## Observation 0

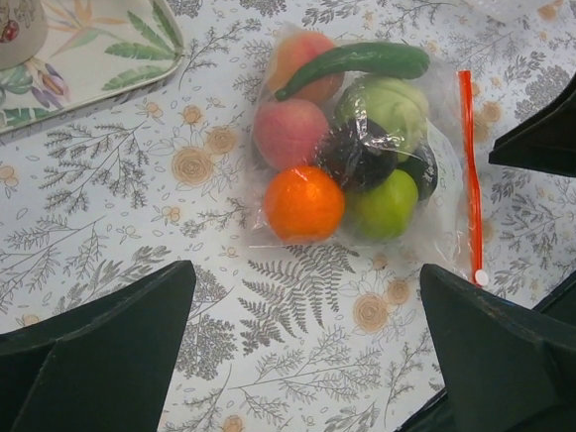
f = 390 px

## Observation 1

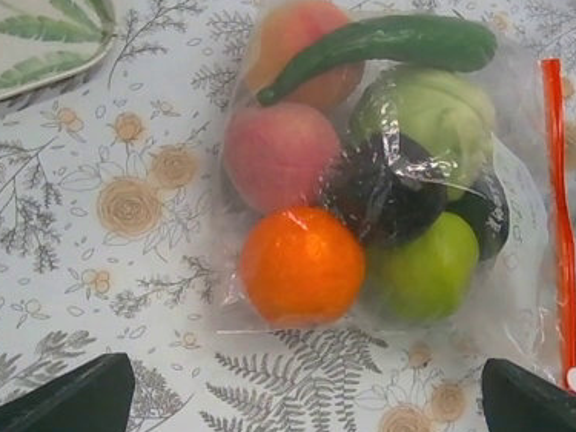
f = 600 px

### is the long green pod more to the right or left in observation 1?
Right.

